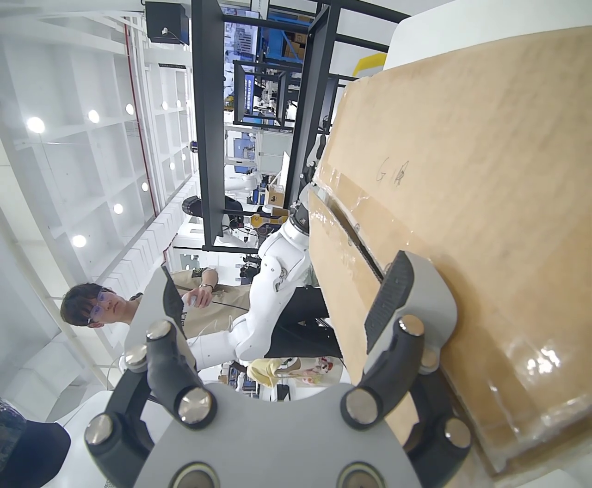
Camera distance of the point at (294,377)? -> ~1233 mm
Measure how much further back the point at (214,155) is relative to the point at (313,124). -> ~127 mm
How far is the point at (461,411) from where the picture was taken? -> ~86 mm
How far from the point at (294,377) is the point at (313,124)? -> ~1256 mm
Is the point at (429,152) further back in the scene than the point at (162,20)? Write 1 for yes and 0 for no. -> 0
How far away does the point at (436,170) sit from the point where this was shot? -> ~105 mm
